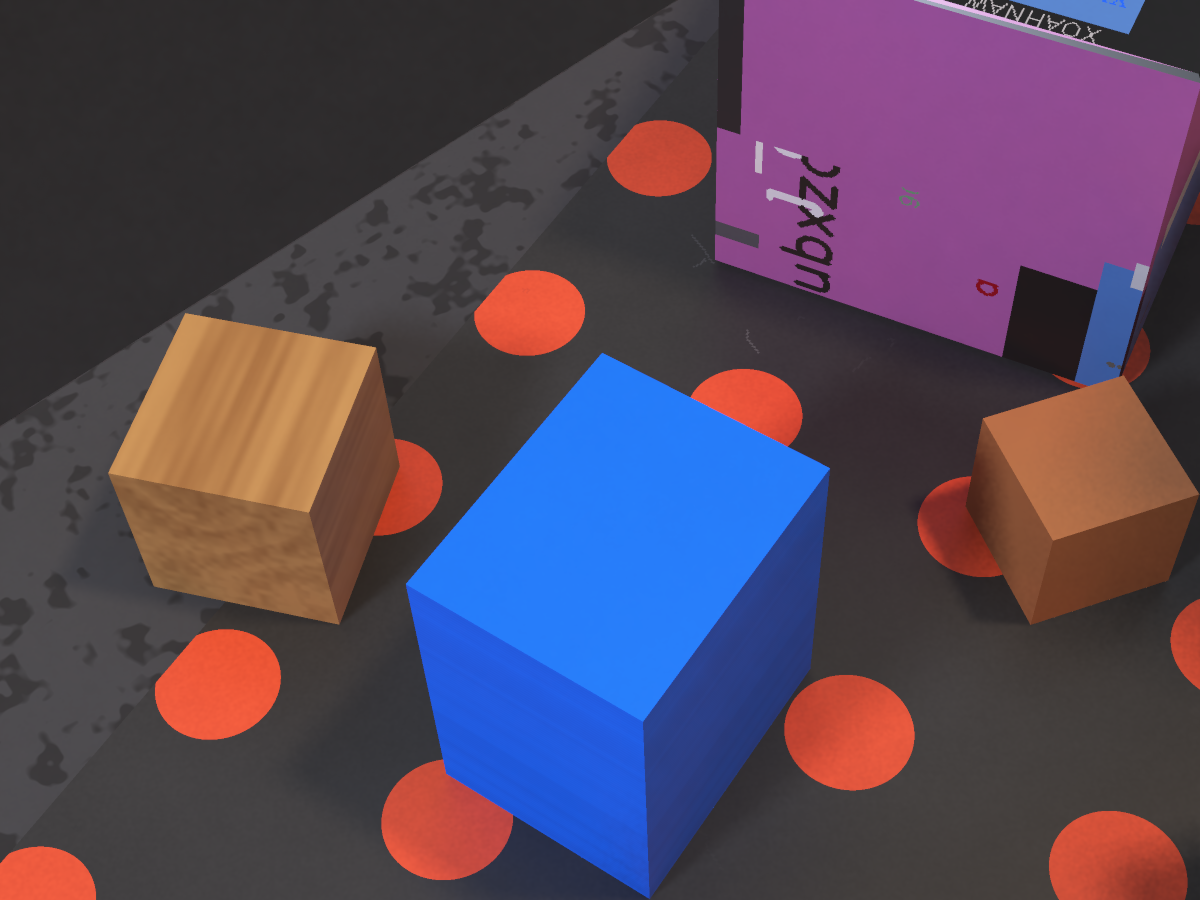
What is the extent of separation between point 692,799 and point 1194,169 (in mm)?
133

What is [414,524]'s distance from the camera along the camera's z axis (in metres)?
0.32

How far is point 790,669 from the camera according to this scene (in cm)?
29.4

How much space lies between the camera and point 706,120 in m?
0.37

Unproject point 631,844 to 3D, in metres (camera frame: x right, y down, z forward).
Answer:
(0.004, 0.054, 0.273)

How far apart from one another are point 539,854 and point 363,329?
0.340ft

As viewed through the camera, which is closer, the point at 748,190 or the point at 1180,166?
the point at 1180,166

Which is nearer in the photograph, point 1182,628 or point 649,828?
point 649,828

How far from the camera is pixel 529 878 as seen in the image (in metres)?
0.29

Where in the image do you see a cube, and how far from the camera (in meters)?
[1079,499], 0.293 meters

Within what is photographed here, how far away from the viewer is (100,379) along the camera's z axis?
1.125ft

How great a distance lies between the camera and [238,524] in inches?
11.61

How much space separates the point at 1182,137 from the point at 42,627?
7.34 inches

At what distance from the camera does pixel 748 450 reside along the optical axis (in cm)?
26.4

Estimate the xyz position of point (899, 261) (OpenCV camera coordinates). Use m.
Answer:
(0.049, -0.031, 0.331)

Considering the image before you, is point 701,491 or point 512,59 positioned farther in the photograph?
point 512,59

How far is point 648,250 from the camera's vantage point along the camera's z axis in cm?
35.5

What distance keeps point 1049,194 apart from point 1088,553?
55mm
